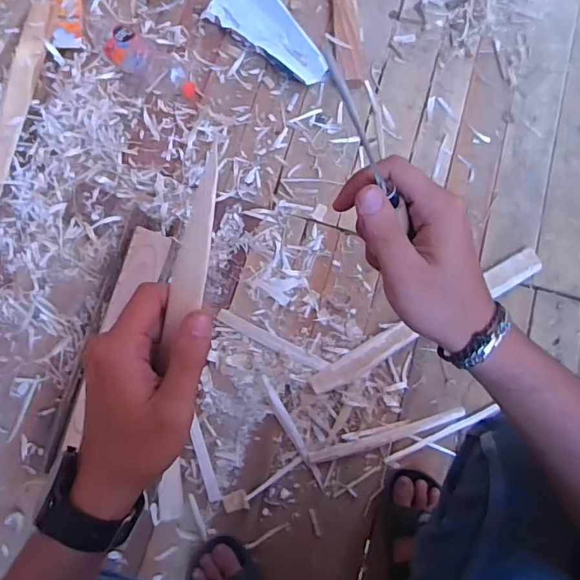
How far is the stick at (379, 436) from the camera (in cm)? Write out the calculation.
Edges: (306, 461), (465, 413)
Real span ≈ 26.7 cm
Span in pixels = sqrt((465 - 306)^2 + (461 - 413)^2) = 166 px
Focal length ≈ 500 px
Distance from the camera = focal length * real span / span in pixels = 500 * 26.7 / 166 = 80.4 cm
